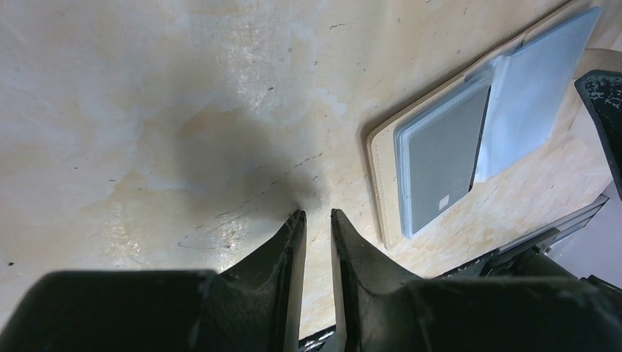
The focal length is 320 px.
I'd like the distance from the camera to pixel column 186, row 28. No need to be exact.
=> about 8 centimetres
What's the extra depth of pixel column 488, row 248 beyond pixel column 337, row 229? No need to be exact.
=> about 25 centimetres
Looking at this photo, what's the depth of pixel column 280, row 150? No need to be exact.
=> about 12 centimetres
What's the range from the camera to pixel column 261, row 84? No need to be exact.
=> about 10 centimetres
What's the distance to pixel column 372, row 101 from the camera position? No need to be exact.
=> about 13 centimetres
